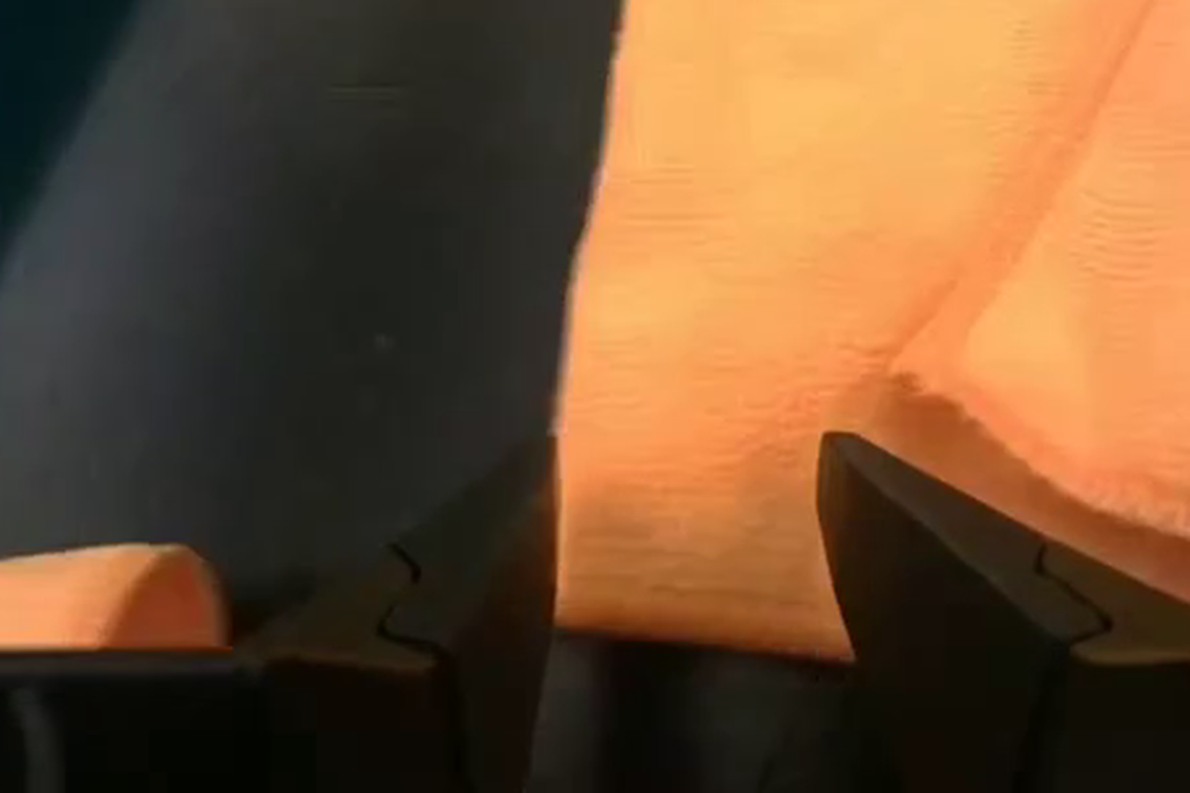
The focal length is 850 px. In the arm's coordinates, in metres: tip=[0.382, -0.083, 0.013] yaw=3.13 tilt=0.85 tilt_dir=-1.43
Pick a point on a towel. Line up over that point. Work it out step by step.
Towel: at (1018, 215)
Where the gripper would land: (701, 501)
Gap right in the image ≈ 0.051 m
Gap up in the image ≈ 0.041 m
Image right, in the arm's axes = (cos(yaw), sin(yaw)) = (cos(3.13), sin(3.13)) = (-1.000, 0.012)
Image up, in the arm's axes = (-sin(yaw), cos(yaw)) = (-0.012, -1.000)
Move = gap right * image right + gap up * image up = 0.051 * (-1.000, 0.012) + 0.041 * (-0.012, -1.000) = (-0.051, -0.040) m
Target = tip + move = (0.382, -0.083) + (-0.051, -0.040) = (0.331, -0.123) m
Length of the move = sqrt((-0.051)^2 + (-0.040)^2) = 0.065 m
Already lined up (within 0.02 m)? 0.065 >= 0.02, so no
